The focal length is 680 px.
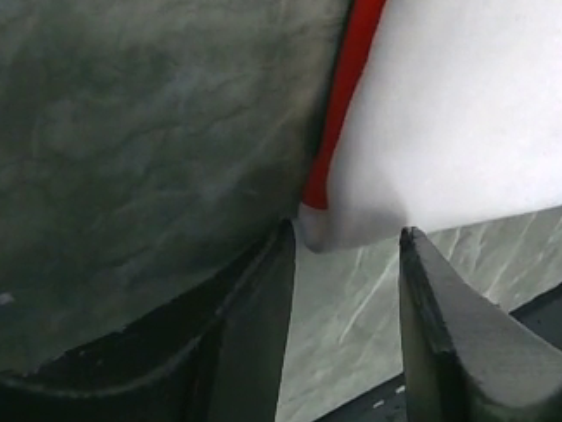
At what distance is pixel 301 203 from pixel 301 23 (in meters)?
0.04

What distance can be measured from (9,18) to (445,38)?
3.27 inches

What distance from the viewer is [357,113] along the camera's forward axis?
0.14 metres

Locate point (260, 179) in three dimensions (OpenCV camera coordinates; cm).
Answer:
(-0.4, -0.7, 14.0)

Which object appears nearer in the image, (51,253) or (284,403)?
(51,253)

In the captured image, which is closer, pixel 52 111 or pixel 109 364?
pixel 109 364

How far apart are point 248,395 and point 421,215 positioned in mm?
78

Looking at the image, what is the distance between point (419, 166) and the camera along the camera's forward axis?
15.3 centimetres

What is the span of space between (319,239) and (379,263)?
3.5 cm

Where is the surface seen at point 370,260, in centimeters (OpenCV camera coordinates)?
(2.4, 1.3, 18.0)

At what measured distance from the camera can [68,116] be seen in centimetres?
10.8

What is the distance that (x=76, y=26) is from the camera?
3.99 inches

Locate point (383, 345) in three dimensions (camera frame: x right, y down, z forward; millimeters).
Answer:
(32, 41, 209)

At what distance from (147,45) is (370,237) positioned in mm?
71

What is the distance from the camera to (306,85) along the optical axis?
13.4 cm

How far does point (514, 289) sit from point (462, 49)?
136 mm

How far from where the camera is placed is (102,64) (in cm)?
10.7

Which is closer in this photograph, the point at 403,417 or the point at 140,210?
the point at 140,210

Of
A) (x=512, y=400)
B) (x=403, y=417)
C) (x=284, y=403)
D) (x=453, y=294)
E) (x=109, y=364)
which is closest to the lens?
(x=512, y=400)

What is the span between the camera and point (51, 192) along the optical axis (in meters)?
0.11

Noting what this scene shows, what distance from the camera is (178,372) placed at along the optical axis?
0.07 m

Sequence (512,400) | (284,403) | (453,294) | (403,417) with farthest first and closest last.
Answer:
(403,417) → (284,403) → (453,294) → (512,400)

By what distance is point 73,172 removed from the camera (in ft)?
0.37
